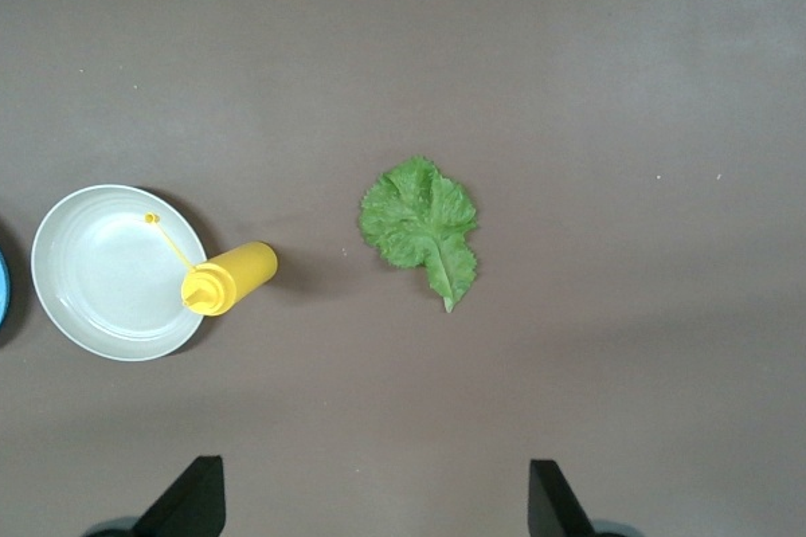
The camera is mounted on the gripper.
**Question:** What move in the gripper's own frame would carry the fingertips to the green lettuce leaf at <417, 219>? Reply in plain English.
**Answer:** Approximately 1.6 centimetres to the right, 8.1 centimetres up and 40.8 centimetres forward.

